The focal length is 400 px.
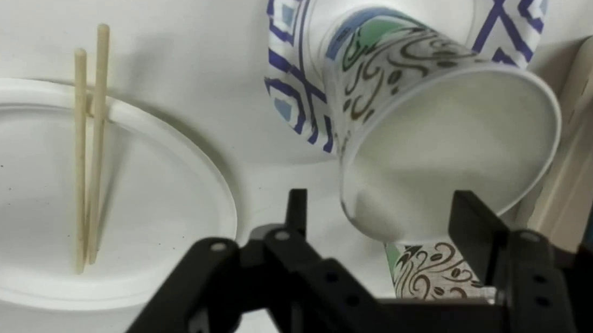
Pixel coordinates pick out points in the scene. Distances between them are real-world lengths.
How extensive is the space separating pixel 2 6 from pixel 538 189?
35.5 cm

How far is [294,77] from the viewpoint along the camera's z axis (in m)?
0.220

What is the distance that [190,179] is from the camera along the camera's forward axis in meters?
0.287

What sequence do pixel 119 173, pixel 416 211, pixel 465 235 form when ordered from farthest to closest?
pixel 119 173 > pixel 416 211 > pixel 465 235

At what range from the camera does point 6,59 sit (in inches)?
8.58

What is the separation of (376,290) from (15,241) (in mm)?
330

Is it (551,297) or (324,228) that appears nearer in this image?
(551,297)

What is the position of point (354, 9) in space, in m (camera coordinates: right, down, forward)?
(0.033, -0.088, 0.223)

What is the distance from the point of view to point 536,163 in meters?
0.158

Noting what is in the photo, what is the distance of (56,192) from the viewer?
280 millimetres

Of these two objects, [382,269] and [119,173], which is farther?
[382,269]

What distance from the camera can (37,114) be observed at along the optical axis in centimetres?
23.8

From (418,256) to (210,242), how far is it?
0.672 feet

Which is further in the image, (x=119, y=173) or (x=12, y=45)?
(x=119, y=173)

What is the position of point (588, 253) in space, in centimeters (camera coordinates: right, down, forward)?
(8.3, 2.5, 11.1)

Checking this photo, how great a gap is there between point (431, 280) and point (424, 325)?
190 millimetres

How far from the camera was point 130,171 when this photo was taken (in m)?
0.277

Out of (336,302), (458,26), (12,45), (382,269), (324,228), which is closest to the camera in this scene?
(336,302)

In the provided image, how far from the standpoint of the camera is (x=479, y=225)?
0.137 metres

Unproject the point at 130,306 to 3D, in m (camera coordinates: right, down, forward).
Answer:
(-0.148, 0.126, 0.355)

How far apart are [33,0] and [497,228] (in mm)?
234

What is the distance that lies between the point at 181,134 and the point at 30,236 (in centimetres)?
15.8

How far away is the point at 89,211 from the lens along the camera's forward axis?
11.51 inches
